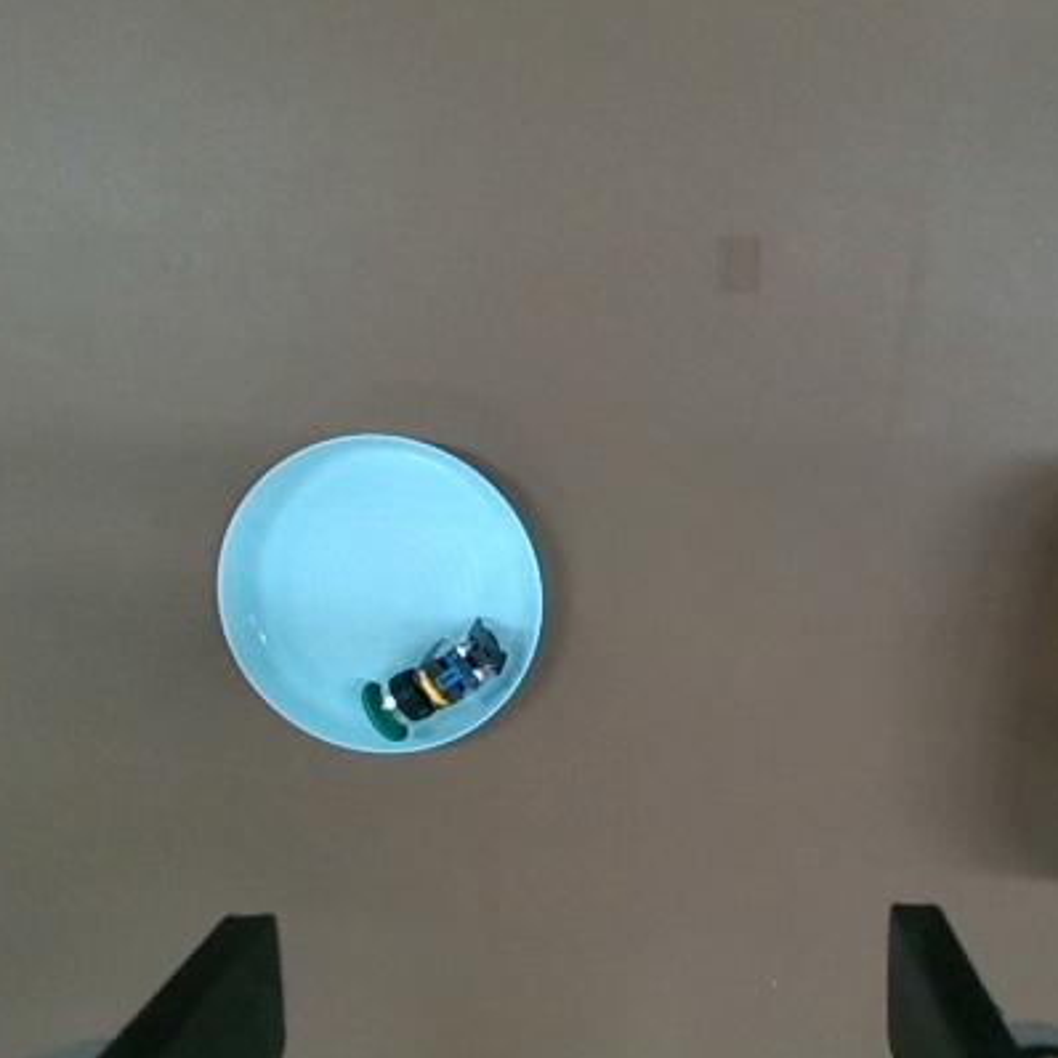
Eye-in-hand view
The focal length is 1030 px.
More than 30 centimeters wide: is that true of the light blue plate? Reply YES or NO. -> NO
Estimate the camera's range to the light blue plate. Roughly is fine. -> 59 centimeters
